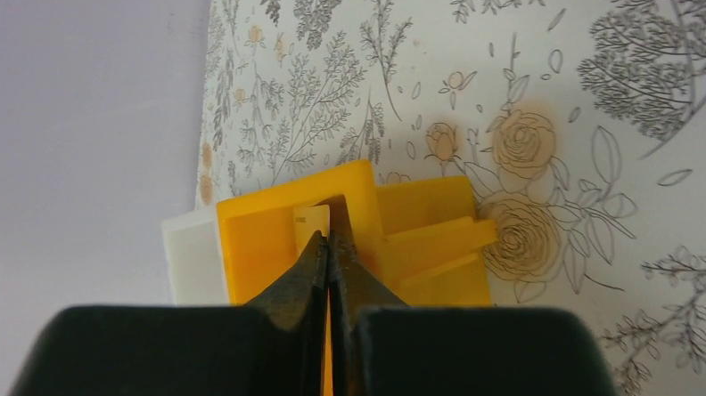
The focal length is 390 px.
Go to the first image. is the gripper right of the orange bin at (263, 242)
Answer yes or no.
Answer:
yes
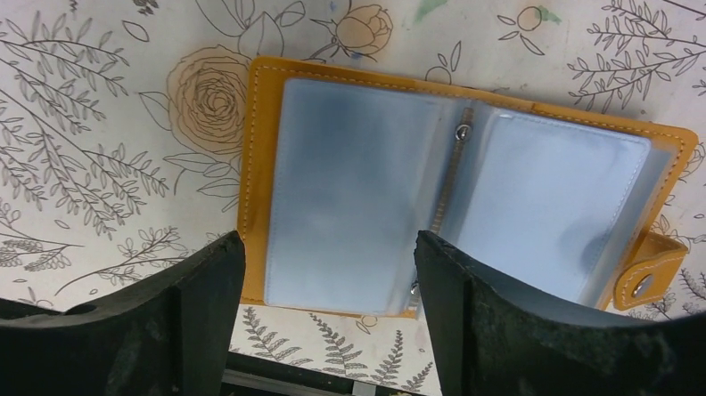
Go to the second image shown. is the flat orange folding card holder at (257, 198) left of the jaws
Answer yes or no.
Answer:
yes
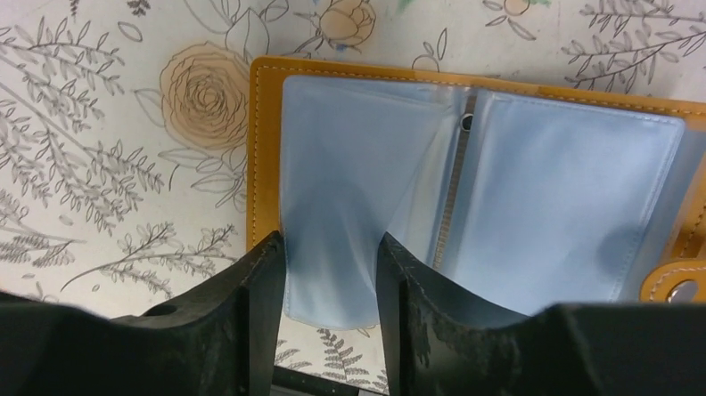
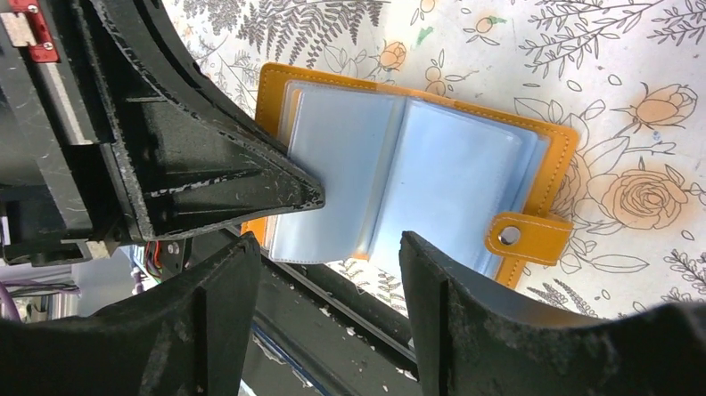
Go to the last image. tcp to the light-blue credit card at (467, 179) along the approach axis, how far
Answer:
1.4 inches from the fingertips.
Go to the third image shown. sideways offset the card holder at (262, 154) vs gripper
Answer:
I'd say 1.0 inches to the left.
